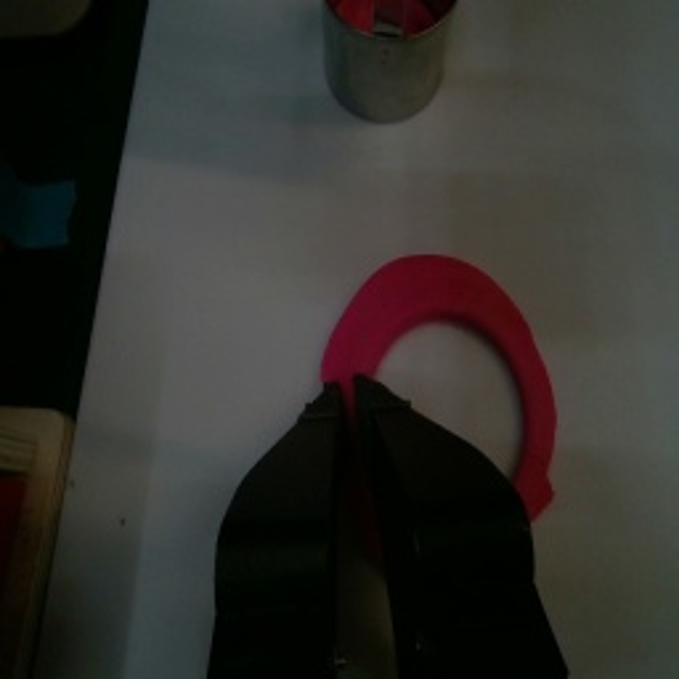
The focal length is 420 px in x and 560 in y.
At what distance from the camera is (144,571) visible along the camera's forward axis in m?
0.133

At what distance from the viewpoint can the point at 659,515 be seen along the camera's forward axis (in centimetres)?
13.5

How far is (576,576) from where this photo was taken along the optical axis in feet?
0.431

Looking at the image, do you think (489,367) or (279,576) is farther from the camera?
(489,367)

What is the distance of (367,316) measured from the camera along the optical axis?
0.147 m

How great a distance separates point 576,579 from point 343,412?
0.085m

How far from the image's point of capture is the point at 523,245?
15.6cm

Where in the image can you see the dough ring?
(425,277)

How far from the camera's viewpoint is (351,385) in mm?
141

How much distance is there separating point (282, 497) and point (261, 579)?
0.013m

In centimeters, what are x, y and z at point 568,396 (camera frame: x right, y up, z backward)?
(8.0, -1.5, -14.4)

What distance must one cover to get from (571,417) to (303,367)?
9.4cm

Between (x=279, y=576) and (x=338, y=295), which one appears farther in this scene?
(x=338, y=295)

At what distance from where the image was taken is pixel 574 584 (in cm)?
13.1

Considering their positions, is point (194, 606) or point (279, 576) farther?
point (194, 606)

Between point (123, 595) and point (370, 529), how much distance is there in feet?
0.266

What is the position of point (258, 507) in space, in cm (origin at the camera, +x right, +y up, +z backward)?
(-1.5, -2.4, -7.7)

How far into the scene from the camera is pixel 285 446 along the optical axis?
100 millimetres
